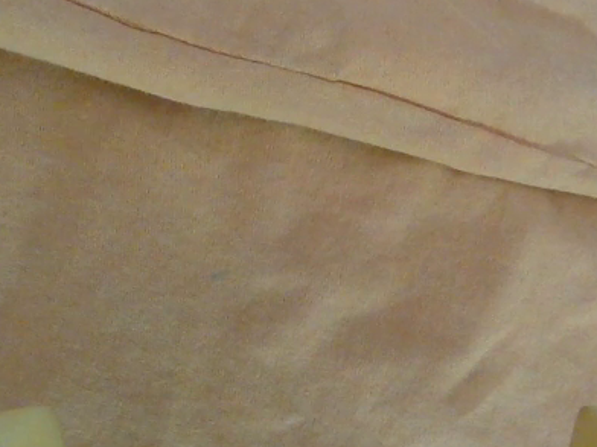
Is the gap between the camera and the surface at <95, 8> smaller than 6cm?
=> no
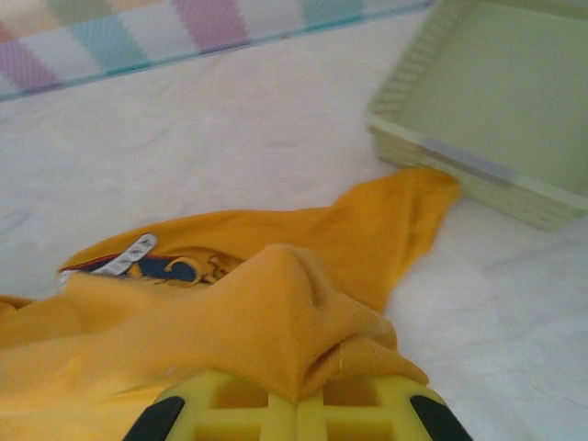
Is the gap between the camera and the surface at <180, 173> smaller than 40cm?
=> no
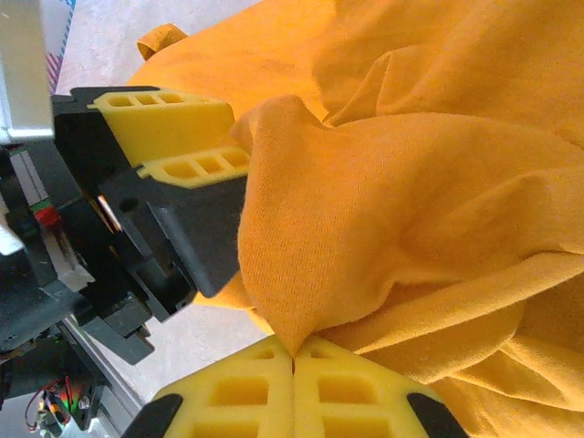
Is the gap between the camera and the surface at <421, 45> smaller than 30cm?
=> yes
